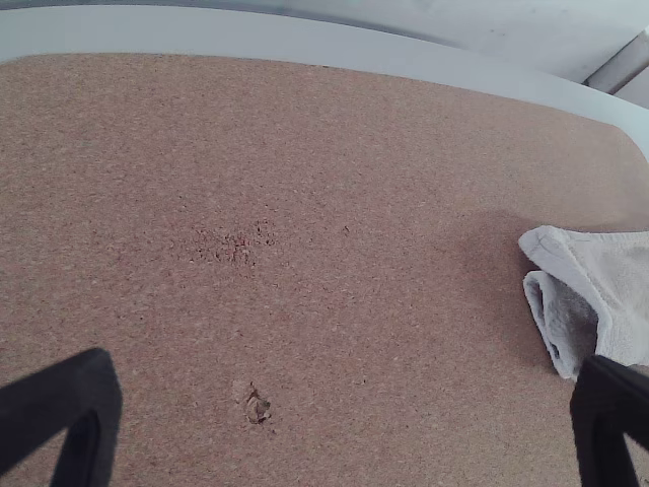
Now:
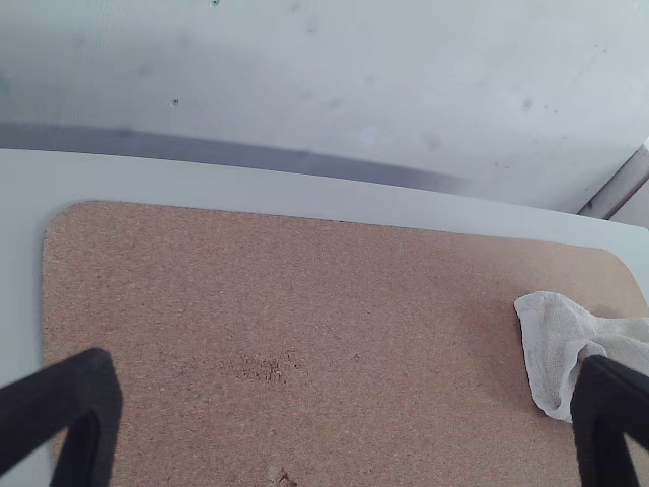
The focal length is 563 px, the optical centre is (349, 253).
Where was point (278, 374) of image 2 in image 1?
[245, 254]
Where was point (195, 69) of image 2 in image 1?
out of view
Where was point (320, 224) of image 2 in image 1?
[301, 69]
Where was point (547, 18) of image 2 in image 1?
out of view
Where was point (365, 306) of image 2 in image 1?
[356, 166]
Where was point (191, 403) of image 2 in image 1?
[130, 298]
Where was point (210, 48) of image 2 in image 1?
out of view
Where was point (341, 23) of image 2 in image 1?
out of view
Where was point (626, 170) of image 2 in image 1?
[626, 53]
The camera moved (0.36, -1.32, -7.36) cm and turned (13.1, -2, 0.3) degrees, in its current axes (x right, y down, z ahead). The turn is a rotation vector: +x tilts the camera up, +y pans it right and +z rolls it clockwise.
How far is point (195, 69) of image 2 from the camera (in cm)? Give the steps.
In image 1: out of view, so can't triangulate
Depth by eye: about 61.7 cm
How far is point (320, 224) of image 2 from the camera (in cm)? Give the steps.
In image 1: (301, 69)
Lens distortion: too large to triangulate
Depth by eye: about 40.9 cm
